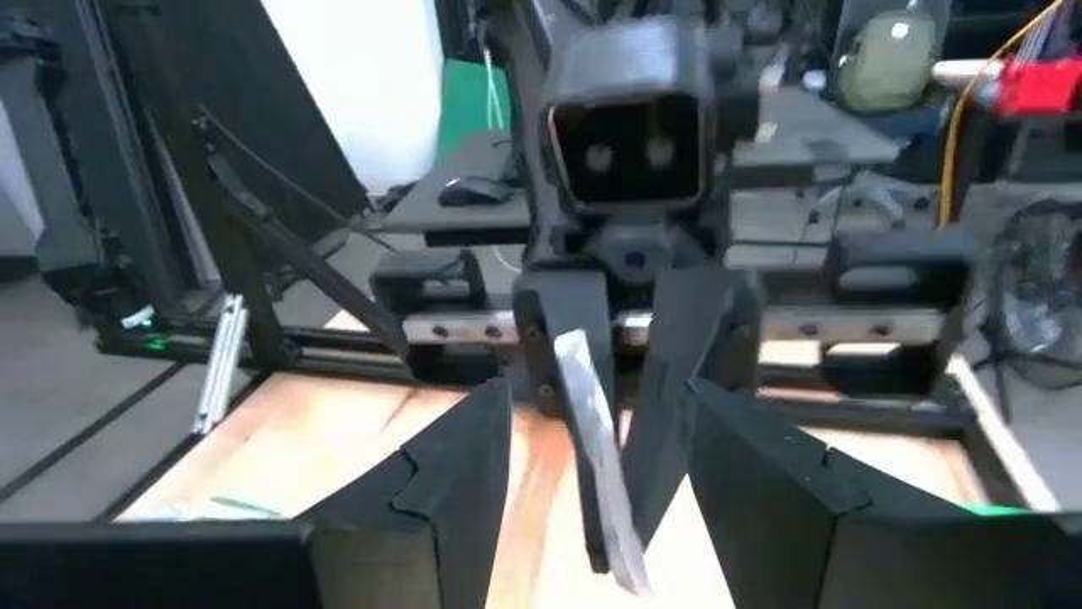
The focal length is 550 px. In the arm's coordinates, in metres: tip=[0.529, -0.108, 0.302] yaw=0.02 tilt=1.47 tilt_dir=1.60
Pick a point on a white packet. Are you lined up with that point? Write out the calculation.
White packet: pixel (587, 400)
Spot straight below the gripper: (607, 488)
Gap right in the picture ≈ -0.003 m
Gap up in the picture ≈ 0.023 m
Picture right, in the arm's axes = (cos(yaw), sin(yaw)) = (cos(0.02), sin(0.02)) = (1.000, 0.020)
Picture up, in the arm's axes = (-sin(yaw), cos(yaw)) = (-0.020, 1.000)
Move = gap right * picture right + gap up * picture up = -0.003 * (1.000, 0.020) + 0.023 * (-0.020, 1.000) = (-0.003, 0.023) m
Target = tip + move = (0.529, -0.108) + (-0.003, 0.023) = (0.526, -0.085) m
Length of the move = sqrt((-0.003)^2 + 0.023^2) = 0.023 m
Lined up (within 0.02 m)? 0.023 >= 0.02, so no
